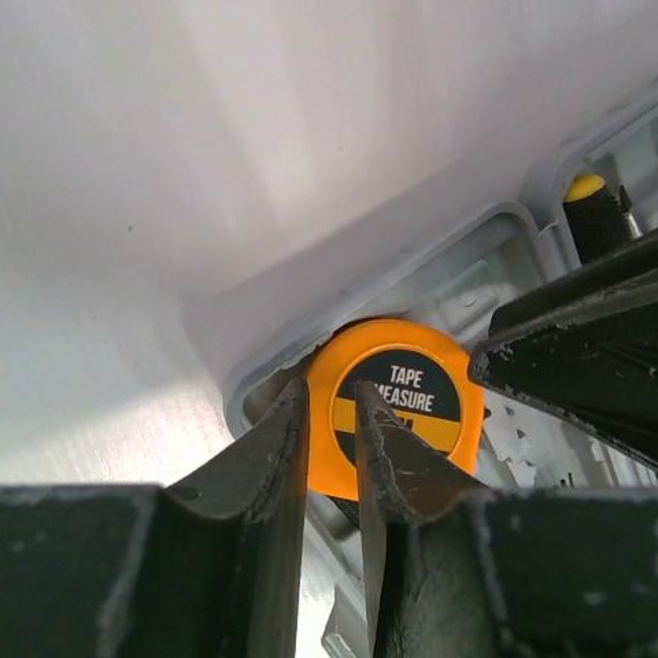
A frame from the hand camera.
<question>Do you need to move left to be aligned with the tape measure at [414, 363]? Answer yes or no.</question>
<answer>no</answer>
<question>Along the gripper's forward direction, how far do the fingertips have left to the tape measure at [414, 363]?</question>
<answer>~13 millimeters</answer>
